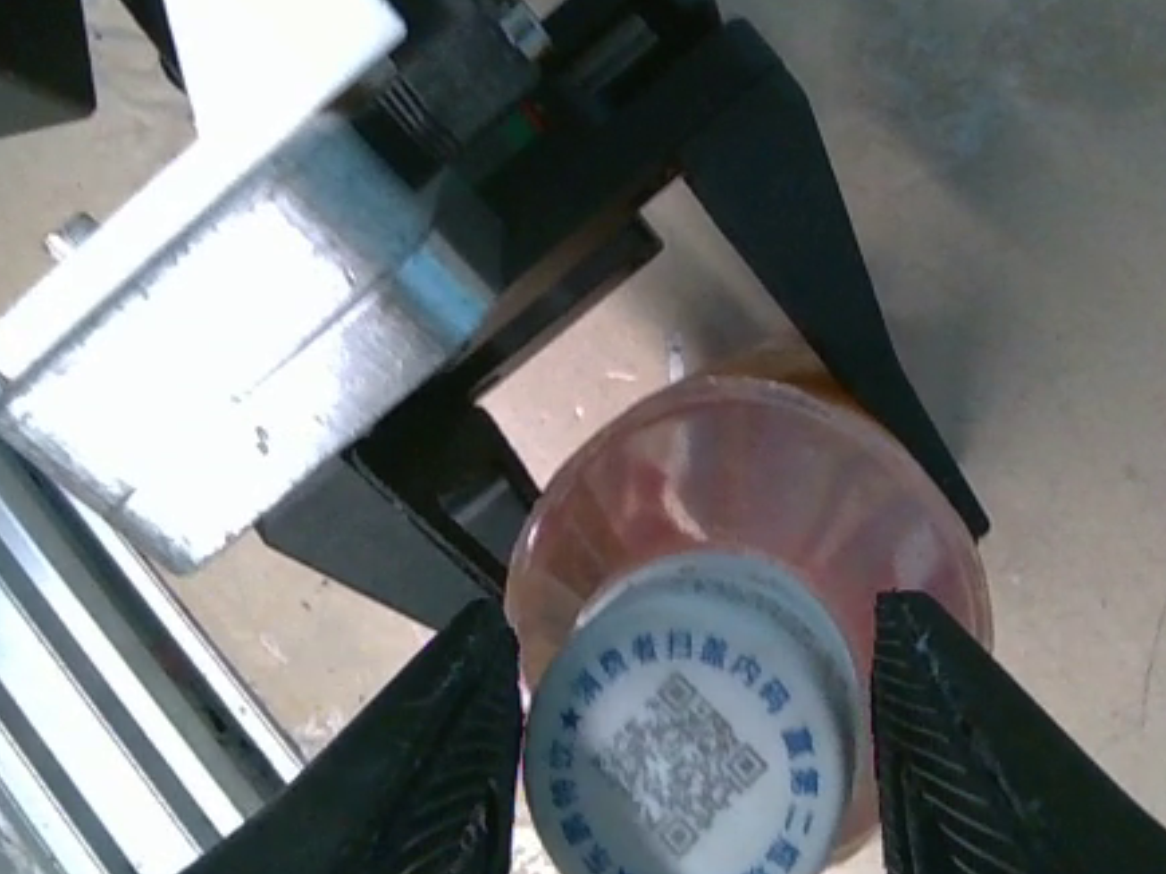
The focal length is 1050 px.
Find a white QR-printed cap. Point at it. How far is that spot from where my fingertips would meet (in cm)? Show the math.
Where the fingertips would meet: at (697, 649), depth ≈ 9.6 cm
White QR-printed cap: at (695, 746), depth ≈ 8.7 cm
Forward = object depth - fingertip depth = 8.7 - 9.6 = -0.9 cm
Right of the fingertips ≈ 0.0 cm
Down from the fingertips ≈ 0.5 cm
Distance = √(forward² + right² + down²) = √((-0.9)² + 0.0² + 0.5²) = 1.0 cm
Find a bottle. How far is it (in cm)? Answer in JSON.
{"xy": [738, 518], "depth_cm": 12.8}
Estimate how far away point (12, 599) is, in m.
0.33
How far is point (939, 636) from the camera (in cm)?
8.1
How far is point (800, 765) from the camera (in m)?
0.09
